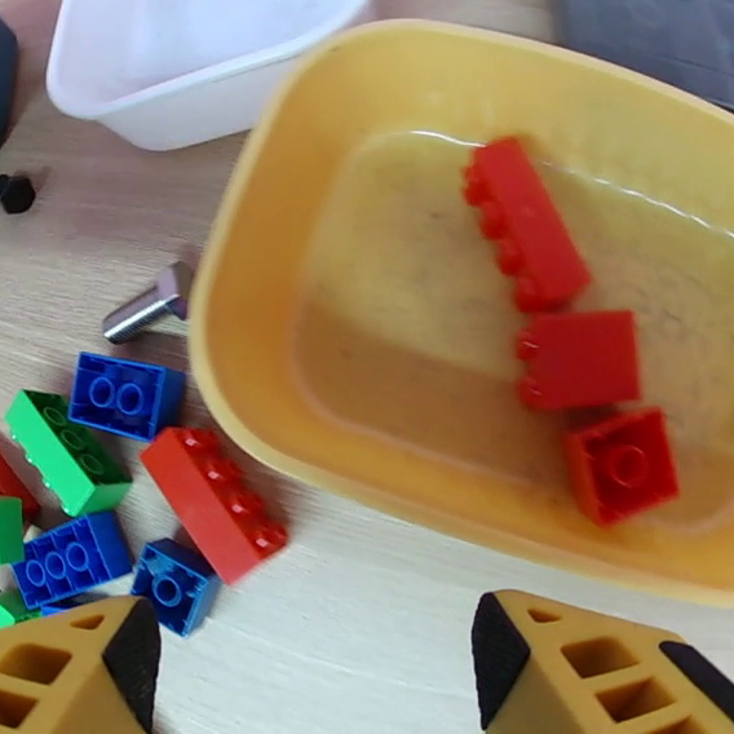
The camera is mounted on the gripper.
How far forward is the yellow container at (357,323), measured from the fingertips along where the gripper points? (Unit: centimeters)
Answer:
14.4 cm
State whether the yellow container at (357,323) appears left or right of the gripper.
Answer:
right
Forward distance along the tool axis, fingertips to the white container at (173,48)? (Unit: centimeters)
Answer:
26.7 cm
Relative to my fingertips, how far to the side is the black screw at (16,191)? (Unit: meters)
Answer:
left: 0.172 m
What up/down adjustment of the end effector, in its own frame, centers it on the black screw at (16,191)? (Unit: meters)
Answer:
up: 0.044 m
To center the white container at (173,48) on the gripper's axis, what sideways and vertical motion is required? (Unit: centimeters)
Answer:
left: 8.0 cm, then up: 11.9 cm
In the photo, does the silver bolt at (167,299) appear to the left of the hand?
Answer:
yes
